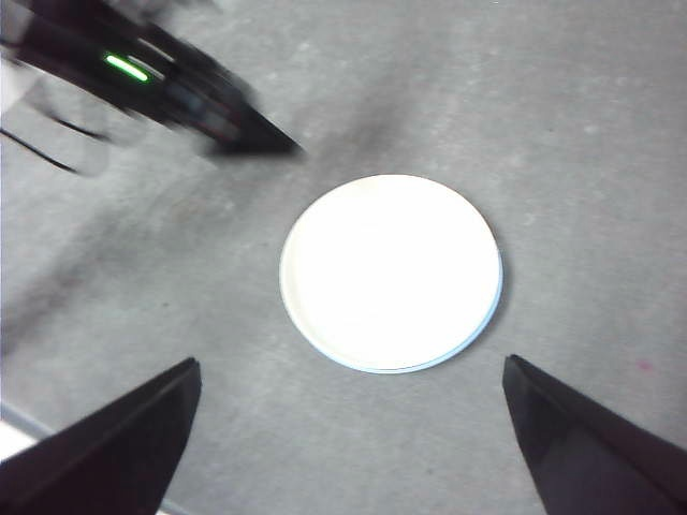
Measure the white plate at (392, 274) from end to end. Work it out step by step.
Real span ~ 21.2 cm
Edges: (280, 274), (501, 274)
Span in pixels = 501 - 280 = 221 px
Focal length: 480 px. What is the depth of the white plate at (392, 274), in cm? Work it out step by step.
Depth = focal length * real span / span in pixels = 480 * 21.2 / 221 = 46.0 cm
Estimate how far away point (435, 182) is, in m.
0.50
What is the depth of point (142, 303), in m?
0.52
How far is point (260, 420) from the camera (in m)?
0.43
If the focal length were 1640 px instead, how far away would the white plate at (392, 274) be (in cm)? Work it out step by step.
Depth = focal length * real span / span in pixels = 1640 * 21.2 / 221 = 157.3 cm
